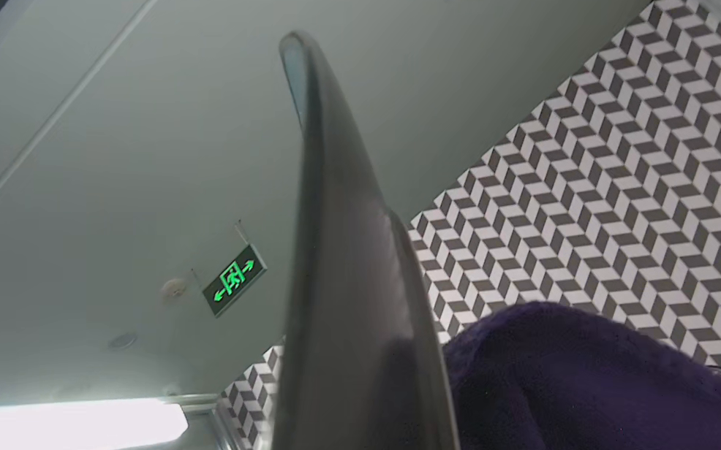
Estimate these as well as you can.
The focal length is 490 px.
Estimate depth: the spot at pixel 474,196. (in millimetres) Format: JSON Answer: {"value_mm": 749}
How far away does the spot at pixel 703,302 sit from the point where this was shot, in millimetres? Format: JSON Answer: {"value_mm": 596}
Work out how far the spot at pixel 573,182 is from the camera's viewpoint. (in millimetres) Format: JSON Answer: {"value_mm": 698}
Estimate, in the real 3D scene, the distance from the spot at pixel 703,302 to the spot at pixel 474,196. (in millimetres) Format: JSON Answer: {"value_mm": 330}
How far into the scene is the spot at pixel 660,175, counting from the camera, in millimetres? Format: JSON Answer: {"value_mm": 656}
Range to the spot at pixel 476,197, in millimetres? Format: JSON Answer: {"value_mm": 748}
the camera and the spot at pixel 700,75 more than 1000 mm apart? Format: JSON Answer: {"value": false}
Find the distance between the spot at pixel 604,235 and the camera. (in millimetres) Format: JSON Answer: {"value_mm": 663}
